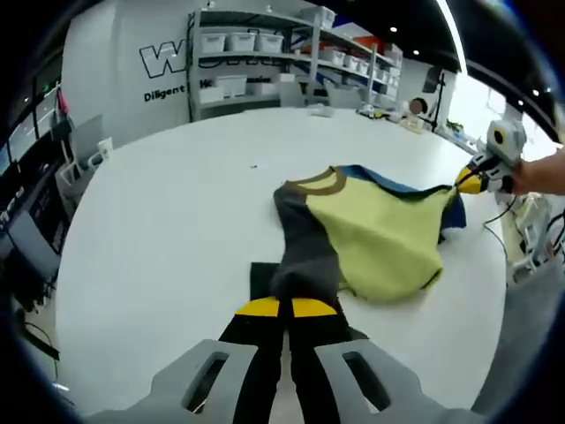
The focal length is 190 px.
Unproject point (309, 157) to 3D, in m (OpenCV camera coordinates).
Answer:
(0.057, -0.131, 0.444)

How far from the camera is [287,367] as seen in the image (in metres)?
0.125

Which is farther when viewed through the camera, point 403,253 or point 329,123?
point 329,123

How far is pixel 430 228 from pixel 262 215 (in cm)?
24.1

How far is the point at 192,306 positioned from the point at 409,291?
0.776 feet

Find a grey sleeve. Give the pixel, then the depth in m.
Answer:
(305, 238), 0.232 m

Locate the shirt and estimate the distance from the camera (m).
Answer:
(380,234), 0.198 m

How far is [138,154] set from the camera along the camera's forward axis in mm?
471

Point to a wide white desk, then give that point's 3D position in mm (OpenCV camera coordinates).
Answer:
(159, 238), at (-184, 40, 225)

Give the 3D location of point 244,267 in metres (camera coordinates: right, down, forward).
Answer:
(-0.049, 0.065, 0.208)

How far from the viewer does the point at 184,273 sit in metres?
0.191

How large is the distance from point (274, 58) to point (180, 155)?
2683 millimetres

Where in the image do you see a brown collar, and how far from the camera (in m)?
(320,183), 0.340 m

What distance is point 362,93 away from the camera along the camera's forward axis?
288.1 centimetres

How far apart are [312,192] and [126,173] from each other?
1.615 feet

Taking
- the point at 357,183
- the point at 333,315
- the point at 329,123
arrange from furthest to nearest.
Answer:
the point at 329,123 → the point at 357,183 → the point at 333,315

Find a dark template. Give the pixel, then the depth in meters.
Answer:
[261,276], 0.195 meters

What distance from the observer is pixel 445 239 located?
24.6 cm

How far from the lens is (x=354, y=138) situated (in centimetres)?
61.9

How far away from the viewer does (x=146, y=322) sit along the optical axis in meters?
0.134

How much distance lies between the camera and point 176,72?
1494 mm

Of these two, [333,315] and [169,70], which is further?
[169,70]
